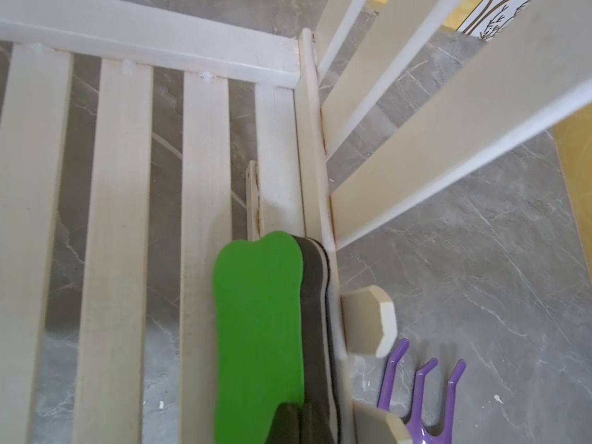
The photo places the green eraser at (256, 345) at a depth of 0.102 m.
The spot at (259, 422) lies at roughly 0.096 m from the camera.
Between the spot at (515, 417) and the spot at (262, 426), the nearer to the camera turns out to be the spot at (262, 426).
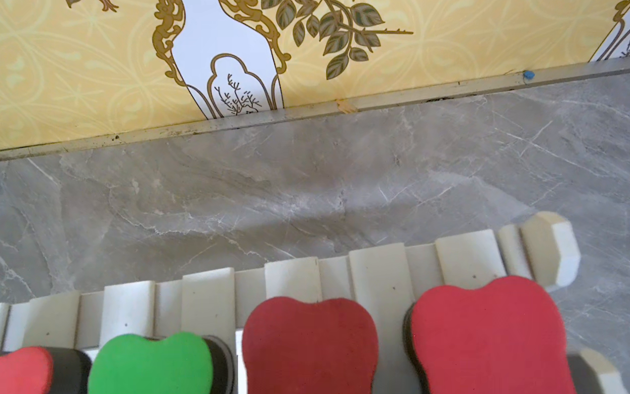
The photo places the outermost red eraser at (490, 386) at a depth of 0.082 m.
The spot at (138, 362) lies at roughly 0.097 m from the camera.
Between the spot at (502, 105) and the spot at (409, 291), the nearer to the camera turns out to be the spot at (409, 291).
